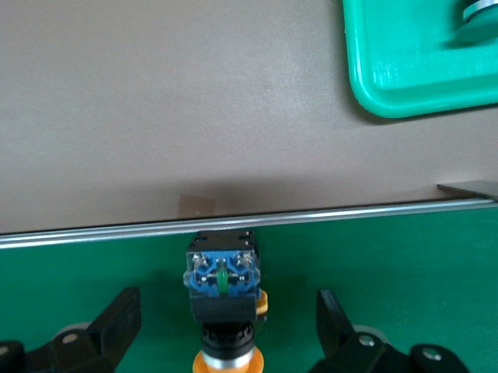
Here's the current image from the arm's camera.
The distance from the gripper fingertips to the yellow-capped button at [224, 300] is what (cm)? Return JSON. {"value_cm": 2.6}
